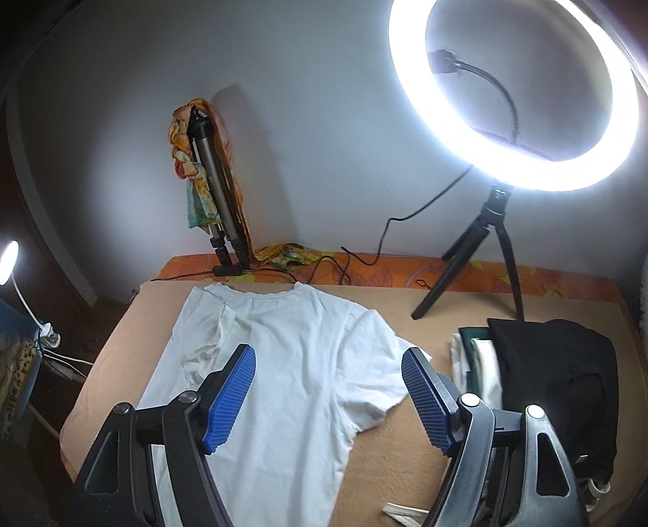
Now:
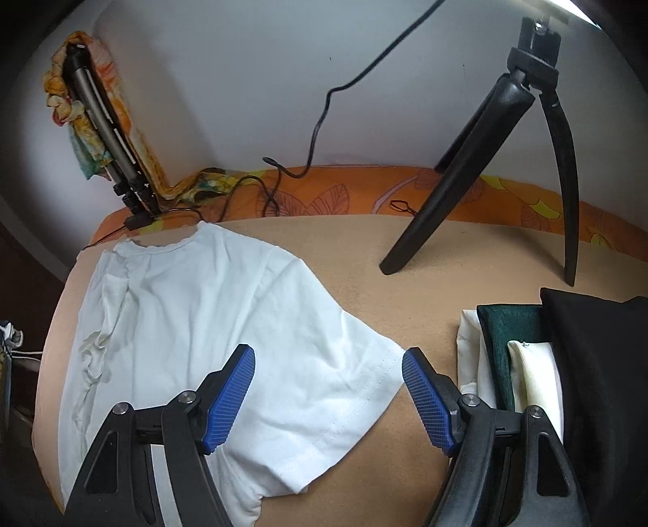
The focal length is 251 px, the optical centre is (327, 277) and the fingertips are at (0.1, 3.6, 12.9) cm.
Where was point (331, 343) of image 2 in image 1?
[392, 350]
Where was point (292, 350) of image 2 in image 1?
[373, 353]
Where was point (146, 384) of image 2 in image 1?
[268, 381]
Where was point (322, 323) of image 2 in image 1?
[388, 341]
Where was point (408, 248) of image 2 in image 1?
[426, 306]
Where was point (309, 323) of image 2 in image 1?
[381, 341]
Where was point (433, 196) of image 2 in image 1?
[441, 278]
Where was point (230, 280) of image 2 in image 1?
[328, 320]
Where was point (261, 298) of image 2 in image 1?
[350, 329]
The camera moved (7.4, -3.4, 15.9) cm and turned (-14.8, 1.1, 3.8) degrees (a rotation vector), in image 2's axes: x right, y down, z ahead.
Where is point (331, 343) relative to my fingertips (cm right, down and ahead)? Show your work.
In image 1: (392, 350)
Lens distortion: small
With the camera's turn undone = (392, 350) rotated by (14.8, -1.1, -3.8) degrees = (387, 279)
Disparity in y = 279 − 343 = -64 px
Pixels from centre = 279 − 277 = 2 px
Depth = (focal length × move down − pixels from centre × move ahead) / disparity = (251 × (-3.4) − 2 × 15.9) / (-64) = (-853.4 − 31.8) / (-64) = -885.2 / (-64) = 13.8 cm
Right of the camera = (x − centre x) × depth / focal length = (331 − 327) × 13.8 / 251 = 0.2 cm
Down from the camera = (y − centre y) × depth / focal length = (343 − 277) × 13.8 / 251 = 3.6 cm
Offset = (right, down, depth) − fingertips = (0.2, 3.6, 13.8) − (0.1, 3.6, 12.9) = (0.1, 0.0, 0.9) cm
Would the fingertips close on that exact spot? maybe
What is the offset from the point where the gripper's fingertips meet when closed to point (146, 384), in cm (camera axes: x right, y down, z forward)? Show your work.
In image 1: (268, 381)
Lens distortion: too large to triangulate
Depth ≈ 14.8 cm
Right of the camera ≈ -14.4 cm
Down from the camera ≈ 8.5 cm
Offset = (right, down, depth) − fingertips = (-14.4, 8.5, 14.8) − (0.1, 3.6, 12.9) = (-14.5, 4.9, 1.9) cm
Would the fingertips close on that exact spot? no
